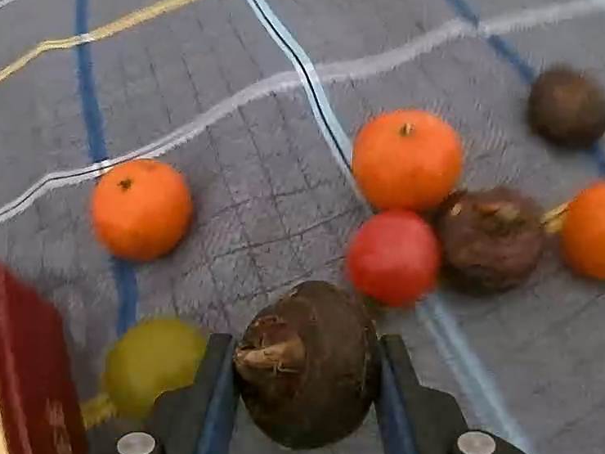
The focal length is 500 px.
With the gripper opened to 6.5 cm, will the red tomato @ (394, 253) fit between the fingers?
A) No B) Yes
B

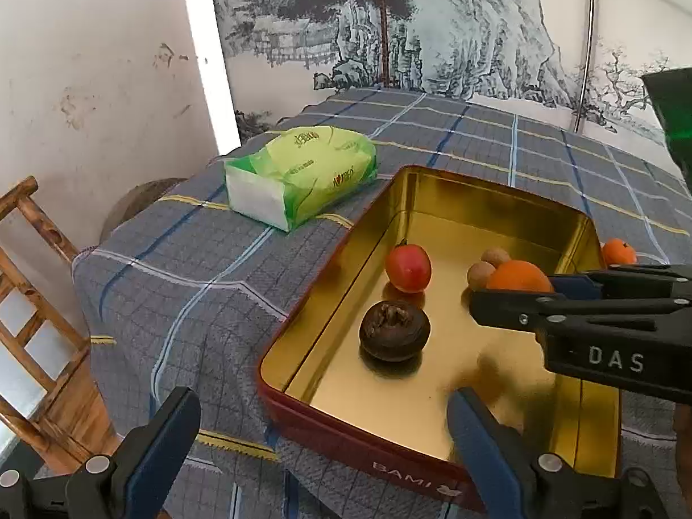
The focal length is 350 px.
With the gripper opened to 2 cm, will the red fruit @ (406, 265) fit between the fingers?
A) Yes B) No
B

